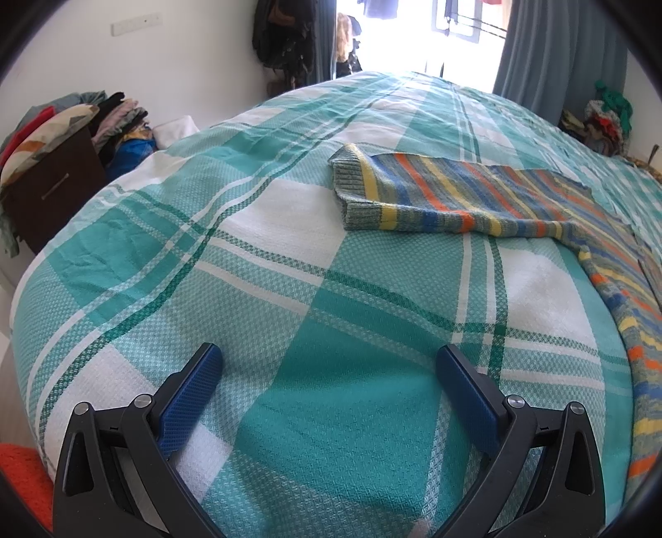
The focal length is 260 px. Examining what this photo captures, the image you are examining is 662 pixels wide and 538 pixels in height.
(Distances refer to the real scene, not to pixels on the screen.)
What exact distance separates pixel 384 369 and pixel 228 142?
0.846 ft

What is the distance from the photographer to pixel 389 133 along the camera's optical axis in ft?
0.83

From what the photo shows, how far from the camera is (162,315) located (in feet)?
0.34

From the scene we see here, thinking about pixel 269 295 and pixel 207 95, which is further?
pixel 207 95

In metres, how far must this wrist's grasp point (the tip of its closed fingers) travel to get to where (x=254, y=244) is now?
0.06

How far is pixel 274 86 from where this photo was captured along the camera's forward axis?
173.2 cm

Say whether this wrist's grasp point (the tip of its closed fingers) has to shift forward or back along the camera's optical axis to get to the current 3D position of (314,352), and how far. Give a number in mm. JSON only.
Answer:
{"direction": "back", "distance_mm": 37}

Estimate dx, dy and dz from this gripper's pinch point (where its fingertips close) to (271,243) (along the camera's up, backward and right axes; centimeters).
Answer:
(5.2, -0.3, -3.0)

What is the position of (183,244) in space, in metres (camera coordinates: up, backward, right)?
(0.018, -0.133, -0.085)

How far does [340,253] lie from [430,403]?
8.1 centimetres

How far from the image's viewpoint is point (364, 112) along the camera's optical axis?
1.033ft

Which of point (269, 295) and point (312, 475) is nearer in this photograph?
point (312, 475)

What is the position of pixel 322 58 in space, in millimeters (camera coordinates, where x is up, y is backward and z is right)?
(1879, -1630, -49)

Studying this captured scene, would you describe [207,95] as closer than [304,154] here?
No

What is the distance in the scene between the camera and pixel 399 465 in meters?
0.06

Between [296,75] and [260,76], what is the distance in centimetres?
30.1

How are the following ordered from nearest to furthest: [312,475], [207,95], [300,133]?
[312,475] → [300,133] → [207,95]

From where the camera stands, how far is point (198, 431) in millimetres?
69

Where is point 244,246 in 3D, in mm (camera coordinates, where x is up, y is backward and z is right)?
(15, -132, -45)

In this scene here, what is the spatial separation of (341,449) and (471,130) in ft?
1.41

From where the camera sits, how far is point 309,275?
0.386ft

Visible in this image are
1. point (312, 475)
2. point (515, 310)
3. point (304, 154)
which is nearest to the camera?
point (312, 475)

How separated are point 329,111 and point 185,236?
0.29 metres

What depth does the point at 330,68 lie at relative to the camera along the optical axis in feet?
5.72

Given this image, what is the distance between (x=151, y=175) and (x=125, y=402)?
20.5 cm

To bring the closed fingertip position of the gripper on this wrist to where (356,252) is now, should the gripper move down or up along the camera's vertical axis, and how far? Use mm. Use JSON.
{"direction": "up", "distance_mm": 46}

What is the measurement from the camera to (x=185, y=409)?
0.219ft
